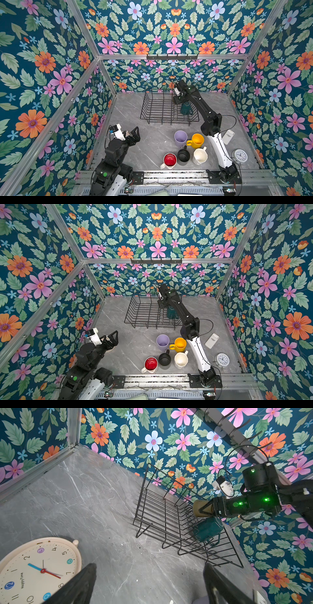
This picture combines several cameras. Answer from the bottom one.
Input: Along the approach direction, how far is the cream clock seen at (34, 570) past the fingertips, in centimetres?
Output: 7.3
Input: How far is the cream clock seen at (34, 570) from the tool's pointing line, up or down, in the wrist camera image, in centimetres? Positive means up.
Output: -10.3
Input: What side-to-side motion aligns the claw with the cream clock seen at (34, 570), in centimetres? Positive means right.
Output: -21.6
